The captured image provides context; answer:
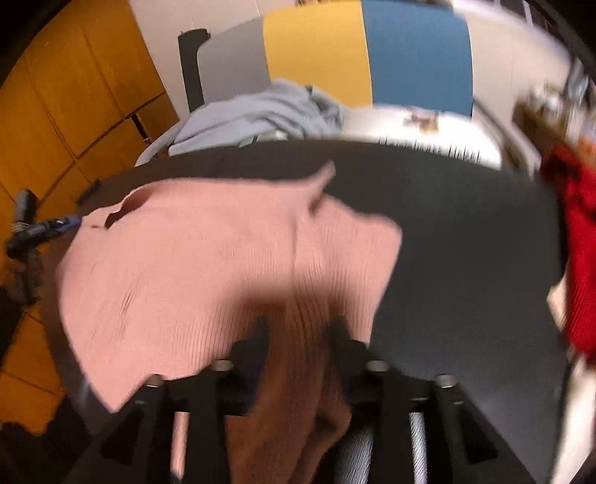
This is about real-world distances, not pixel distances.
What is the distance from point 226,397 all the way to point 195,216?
0.662 ft

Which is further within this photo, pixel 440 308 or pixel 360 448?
pixel 440 308

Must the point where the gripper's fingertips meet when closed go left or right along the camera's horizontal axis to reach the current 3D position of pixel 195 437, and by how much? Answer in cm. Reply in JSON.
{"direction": "left", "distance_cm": 2.7}

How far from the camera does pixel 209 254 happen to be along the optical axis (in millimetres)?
193

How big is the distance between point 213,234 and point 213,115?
0.733m

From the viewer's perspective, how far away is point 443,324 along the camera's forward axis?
0.145 meters

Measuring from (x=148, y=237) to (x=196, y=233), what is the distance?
0.238ft

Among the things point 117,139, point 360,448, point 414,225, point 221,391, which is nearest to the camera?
point 221,391

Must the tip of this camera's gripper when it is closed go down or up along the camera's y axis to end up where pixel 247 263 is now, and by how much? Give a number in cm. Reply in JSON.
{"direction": "up", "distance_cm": 3.5}

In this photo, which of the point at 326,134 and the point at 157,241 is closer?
the point at 157,241

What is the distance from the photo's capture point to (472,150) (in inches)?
15.50

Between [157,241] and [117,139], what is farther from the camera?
[117,139]

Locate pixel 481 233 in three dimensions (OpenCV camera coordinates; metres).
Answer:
(0.190, -0.029, 0.180)

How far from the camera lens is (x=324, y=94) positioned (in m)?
0.607

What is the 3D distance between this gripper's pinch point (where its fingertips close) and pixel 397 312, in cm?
8.1

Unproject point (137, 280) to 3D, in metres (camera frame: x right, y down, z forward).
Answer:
(-0.163, 0.020, 0.193)

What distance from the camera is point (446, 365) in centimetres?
12.8

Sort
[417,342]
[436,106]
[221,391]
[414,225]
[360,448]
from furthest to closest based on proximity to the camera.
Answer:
[436,106], [414,225], [417,342], [360,448], [221,391]

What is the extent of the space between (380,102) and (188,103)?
37.97 inches

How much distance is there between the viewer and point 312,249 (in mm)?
176

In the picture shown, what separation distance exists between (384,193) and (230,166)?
24.4 centimetres

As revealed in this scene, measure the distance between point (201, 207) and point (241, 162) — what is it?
0.493 ft

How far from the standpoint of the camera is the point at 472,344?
129 millimetres

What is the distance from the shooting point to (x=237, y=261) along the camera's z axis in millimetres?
183

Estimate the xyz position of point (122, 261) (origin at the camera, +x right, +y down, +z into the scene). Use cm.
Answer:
(-20.5, 0.1, 21.2)

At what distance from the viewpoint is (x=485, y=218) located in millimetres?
188

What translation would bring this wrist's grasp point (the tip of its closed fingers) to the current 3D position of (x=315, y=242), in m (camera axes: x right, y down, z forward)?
(0.013, -0.051, 0.051)
